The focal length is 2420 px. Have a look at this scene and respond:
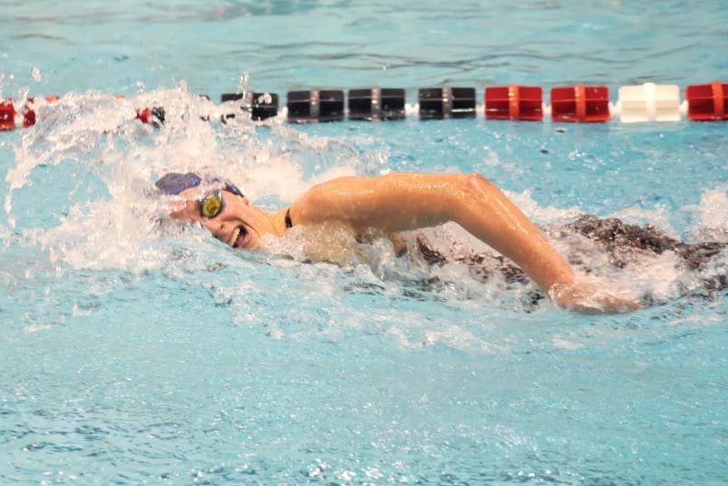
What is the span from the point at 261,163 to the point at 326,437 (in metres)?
3.82

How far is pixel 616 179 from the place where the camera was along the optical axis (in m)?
9.90

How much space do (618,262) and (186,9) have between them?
7.88 m

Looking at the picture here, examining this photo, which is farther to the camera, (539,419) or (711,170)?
(711,170)

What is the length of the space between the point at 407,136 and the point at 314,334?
3680mm

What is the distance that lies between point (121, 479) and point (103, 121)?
3.67 metres

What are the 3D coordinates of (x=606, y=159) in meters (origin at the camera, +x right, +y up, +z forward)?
(1.04, 0.36, 10.32)

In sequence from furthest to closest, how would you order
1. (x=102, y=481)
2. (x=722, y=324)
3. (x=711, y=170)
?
(x=711, y=170) > (x=722, y=324) > (x=102, y=481)

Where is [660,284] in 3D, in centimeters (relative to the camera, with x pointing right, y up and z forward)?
(87, -12, 713)

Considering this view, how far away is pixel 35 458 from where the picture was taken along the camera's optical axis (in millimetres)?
6137

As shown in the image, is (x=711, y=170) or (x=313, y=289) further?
(x=711, y=170)

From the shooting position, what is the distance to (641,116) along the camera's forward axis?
11.1m

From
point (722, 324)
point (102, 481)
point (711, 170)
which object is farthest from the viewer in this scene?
point (711, 170)

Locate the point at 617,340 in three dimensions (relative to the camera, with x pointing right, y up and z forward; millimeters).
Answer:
(730, -280, 6979)

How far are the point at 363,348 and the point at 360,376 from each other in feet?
1.01

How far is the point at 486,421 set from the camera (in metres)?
6.29

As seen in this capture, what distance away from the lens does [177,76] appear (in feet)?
41.2

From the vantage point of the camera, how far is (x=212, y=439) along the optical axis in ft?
20.6

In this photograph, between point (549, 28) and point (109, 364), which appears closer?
point (109, 364)

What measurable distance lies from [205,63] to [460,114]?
2.15 metres

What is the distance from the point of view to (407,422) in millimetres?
6298

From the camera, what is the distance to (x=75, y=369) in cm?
711

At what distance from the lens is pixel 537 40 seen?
13.3 meters
